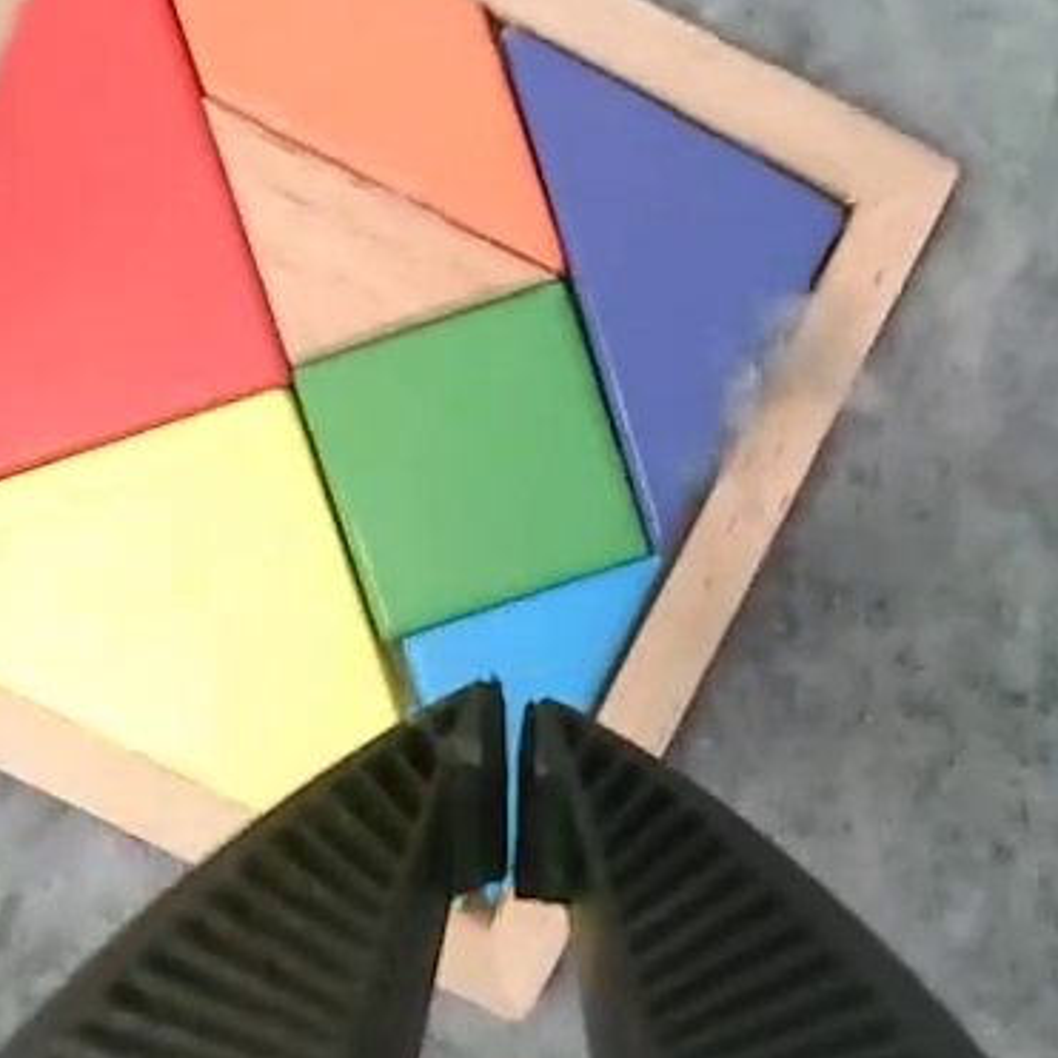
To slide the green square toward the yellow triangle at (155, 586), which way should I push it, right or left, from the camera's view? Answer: left
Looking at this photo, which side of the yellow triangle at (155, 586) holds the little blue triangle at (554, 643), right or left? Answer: right
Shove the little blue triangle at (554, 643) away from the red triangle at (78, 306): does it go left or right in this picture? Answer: right
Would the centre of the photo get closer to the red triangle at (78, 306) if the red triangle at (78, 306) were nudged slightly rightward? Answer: yes
